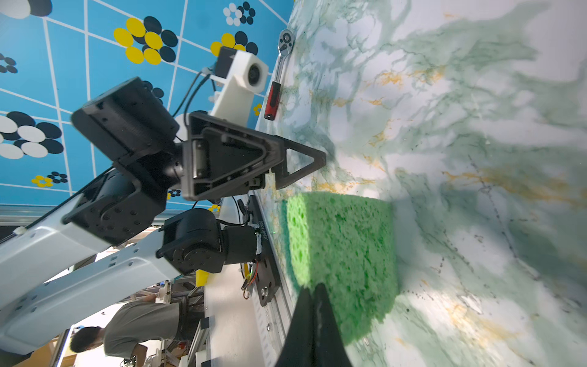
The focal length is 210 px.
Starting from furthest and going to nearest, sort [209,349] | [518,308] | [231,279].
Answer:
[209,349]
[231,279]
[518,308]

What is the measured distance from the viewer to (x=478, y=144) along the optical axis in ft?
0.44

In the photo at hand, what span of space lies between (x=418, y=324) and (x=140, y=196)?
290mm

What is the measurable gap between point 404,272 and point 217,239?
272 mm

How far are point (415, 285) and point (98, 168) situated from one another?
27.73 inches

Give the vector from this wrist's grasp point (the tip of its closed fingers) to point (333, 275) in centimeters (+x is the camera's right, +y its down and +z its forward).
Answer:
(1.2, -0.6, 0.6)

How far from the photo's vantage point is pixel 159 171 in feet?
0.81

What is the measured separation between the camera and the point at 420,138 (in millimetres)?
166

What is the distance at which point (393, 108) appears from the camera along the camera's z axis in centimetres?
19.0

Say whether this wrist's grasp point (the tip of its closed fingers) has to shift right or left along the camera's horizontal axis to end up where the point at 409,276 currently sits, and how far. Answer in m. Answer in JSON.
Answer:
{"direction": "right", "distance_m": 0.079}

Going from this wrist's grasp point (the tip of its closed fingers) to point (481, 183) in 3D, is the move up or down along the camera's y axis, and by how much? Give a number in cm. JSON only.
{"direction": "up", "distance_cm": 4.7}

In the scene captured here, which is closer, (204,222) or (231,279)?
(204,222)

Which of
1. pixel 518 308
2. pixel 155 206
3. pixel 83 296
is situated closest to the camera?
pixel 518 308

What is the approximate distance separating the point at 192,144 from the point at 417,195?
18.2 cm

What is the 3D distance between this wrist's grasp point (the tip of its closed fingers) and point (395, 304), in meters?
0.11

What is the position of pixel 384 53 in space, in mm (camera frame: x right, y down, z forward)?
(74, -116, 205)

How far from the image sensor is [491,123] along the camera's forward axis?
129mm

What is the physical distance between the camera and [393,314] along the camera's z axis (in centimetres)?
16.7

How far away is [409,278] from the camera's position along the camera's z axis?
16.1 centimetres

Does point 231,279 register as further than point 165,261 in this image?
Yes

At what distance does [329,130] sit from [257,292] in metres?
0.31

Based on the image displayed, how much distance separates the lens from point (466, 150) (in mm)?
139

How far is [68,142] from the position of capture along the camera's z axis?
0.45 m

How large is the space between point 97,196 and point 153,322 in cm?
219.3

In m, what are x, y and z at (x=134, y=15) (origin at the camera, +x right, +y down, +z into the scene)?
(-0.328, -0.284, 0.383)

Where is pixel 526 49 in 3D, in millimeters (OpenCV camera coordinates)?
(126, -70, 119)
